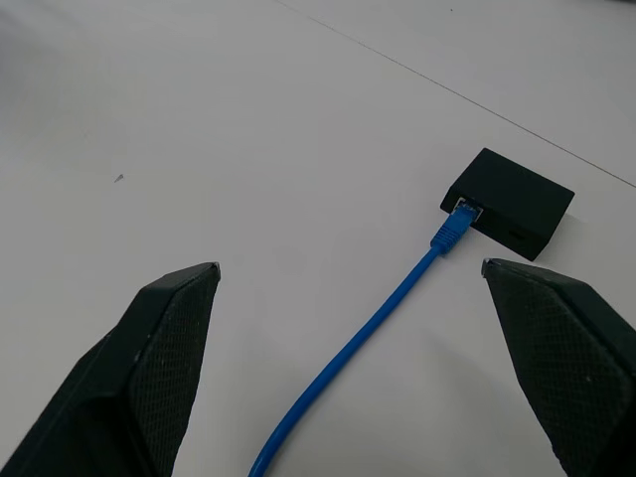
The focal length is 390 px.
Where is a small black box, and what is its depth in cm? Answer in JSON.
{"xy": [524, 206], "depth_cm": 19.4}
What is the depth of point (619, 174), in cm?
24.7
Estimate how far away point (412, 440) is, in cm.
14.3
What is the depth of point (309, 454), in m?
0.139
